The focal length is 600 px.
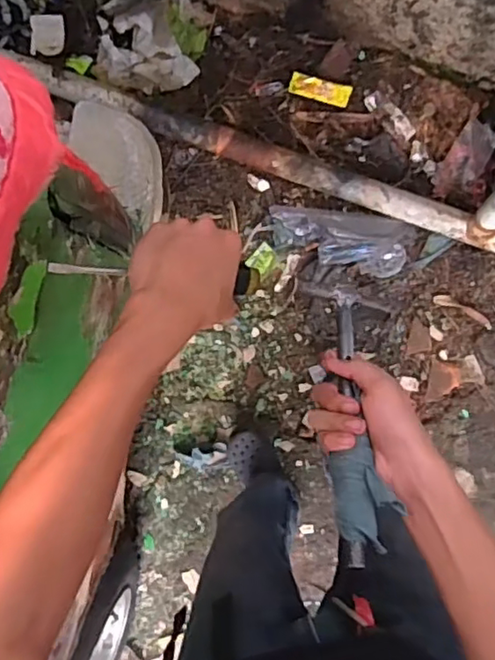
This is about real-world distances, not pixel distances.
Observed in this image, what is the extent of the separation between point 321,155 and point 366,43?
224mm

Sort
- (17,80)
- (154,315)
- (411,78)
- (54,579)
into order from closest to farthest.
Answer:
(17,80) → (54,579) → (154,315) → (411,78)

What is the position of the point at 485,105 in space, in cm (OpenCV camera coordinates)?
(46.7, -43.9, 125.5)

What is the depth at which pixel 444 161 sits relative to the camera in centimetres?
126.6

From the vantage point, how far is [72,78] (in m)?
1.245

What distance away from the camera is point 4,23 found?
1.267 meters

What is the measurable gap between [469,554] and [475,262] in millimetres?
941

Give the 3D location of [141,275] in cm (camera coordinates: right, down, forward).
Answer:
(-8.0, -4.1, 45.5)

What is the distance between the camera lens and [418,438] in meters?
0.468

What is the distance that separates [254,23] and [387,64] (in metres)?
0.284

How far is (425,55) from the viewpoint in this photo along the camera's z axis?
1.210m

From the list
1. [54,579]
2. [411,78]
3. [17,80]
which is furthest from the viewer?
[411,78]

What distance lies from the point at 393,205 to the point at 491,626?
94.5 cm

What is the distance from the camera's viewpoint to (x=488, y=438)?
127.7 cm

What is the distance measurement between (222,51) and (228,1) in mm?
90

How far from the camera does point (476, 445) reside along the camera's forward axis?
50.39 inches

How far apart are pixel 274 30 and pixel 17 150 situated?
1.142 meters

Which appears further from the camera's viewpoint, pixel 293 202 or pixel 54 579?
pixel 293 202

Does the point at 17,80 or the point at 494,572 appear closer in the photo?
the point at 17,80

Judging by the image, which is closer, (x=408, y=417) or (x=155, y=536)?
(x=408, y=417)

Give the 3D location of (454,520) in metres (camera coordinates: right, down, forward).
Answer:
(0.152, 0.142, 0.449)

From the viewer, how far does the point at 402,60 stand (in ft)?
4.083

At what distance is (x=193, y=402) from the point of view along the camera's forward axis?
4.412ft
